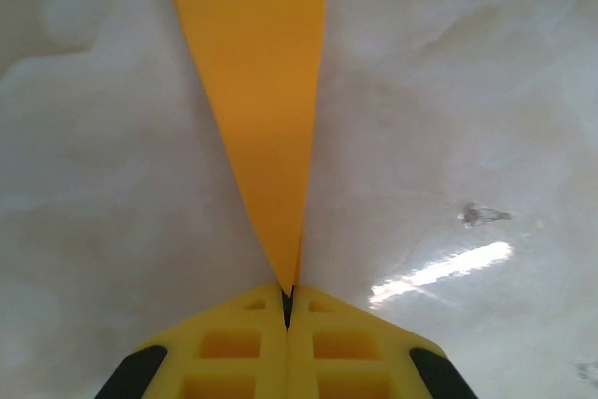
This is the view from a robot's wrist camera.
Where do I need to move, side to side and up and down, to be pointing at the sharp point near (x=256, y=72) in centimetres?
Left: 0.8 cm, up: 5.1 cm.
What's the along-axis gap between the gripper tips and the sharp point near (x=256, y=72) in centimetres?
About 2.3 cm.
